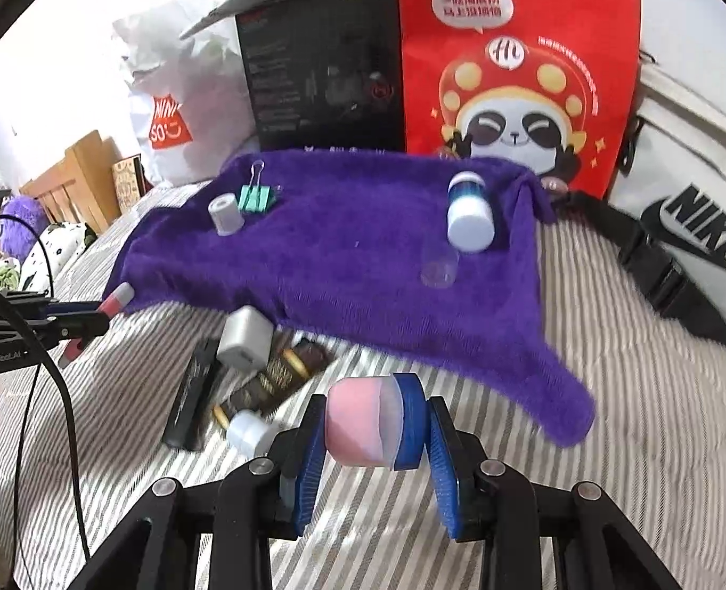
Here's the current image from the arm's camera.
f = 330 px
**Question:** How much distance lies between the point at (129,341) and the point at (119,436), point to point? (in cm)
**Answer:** I'd say 9.0 centimeters.

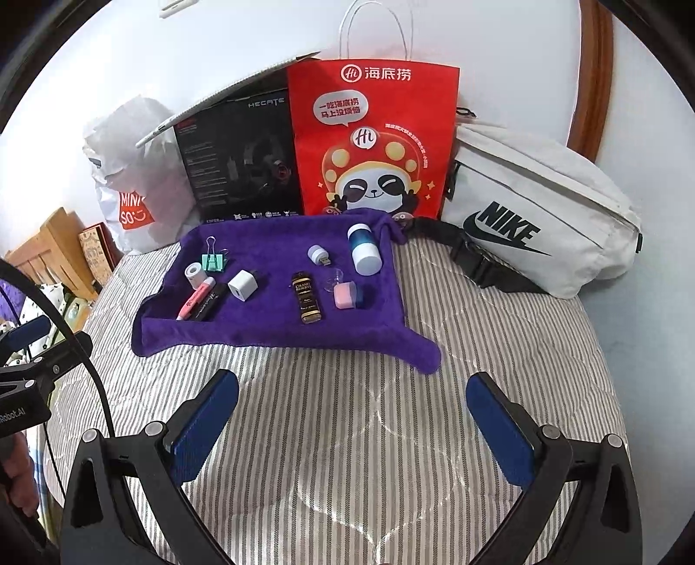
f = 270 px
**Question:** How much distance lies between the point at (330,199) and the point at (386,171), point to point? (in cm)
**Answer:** I'd say 9.9 centimeters.

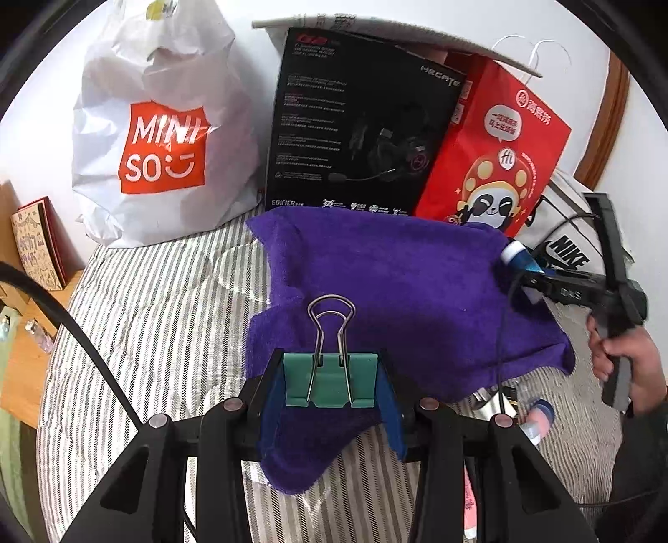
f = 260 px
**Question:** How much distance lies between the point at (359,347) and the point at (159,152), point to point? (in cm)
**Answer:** I'd say 23.3 centimeters.

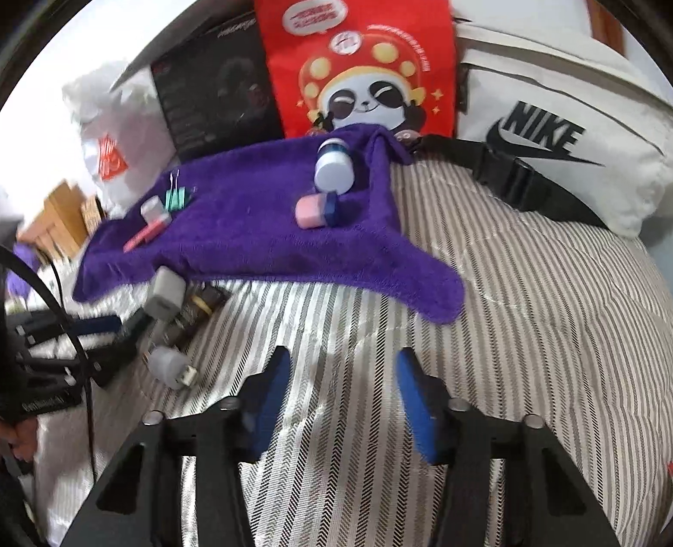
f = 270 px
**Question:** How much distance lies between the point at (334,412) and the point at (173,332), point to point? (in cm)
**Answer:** I'd say 12.0 centimeters.

